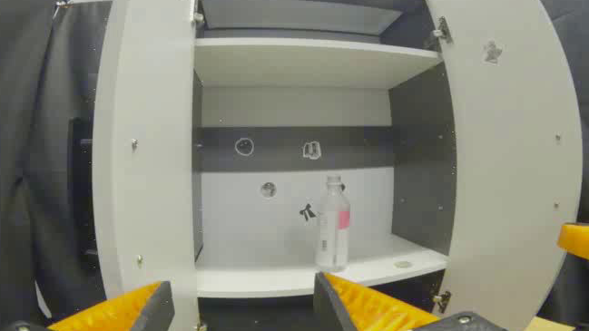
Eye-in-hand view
Estimate depth: the pink label near x=344, y=218. Use centimeters. Roughly is fine. Answer in JSON.
Answer: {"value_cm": 54}
Estimate depth: the spot at pixel x=268, y=127. Use centimeters. Roughly is fine. Answer in JSON.
Answer: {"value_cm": 71}
Estimate depth: the spot at pixel x=325, y=251. Use centimeters. Roughly is fine. Answer in JSON.
Answer: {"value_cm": 54}
